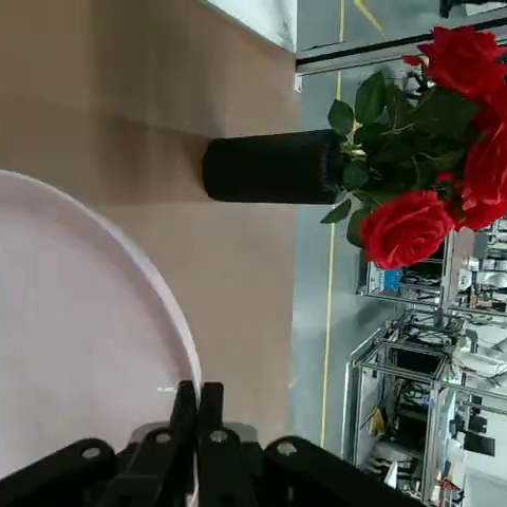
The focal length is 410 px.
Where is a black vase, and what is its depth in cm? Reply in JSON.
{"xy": [269, 165], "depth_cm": 53.2}
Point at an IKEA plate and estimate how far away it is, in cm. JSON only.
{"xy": [25, 329], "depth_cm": 18.0}
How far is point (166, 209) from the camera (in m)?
0.542
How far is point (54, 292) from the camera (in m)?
0.169
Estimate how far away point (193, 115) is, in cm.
57.1
